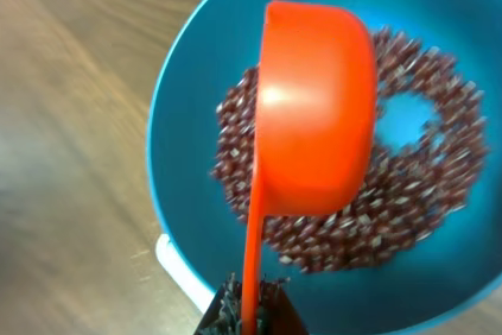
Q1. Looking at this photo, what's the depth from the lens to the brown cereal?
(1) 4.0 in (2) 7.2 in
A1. (2) 7.2 in

